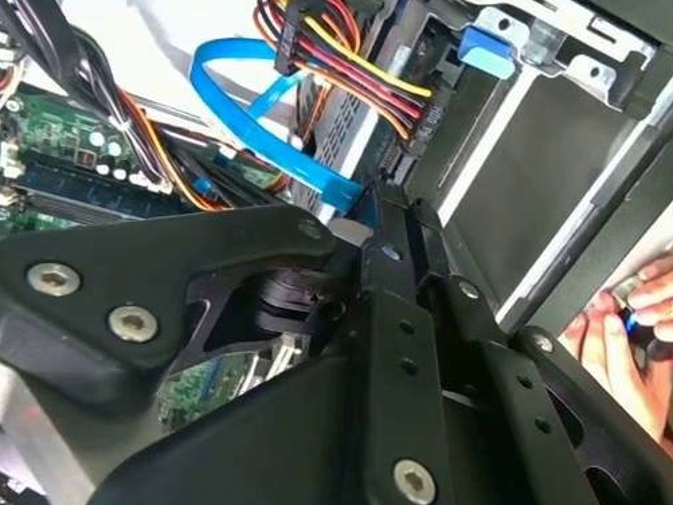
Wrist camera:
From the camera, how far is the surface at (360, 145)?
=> 18.3 cm
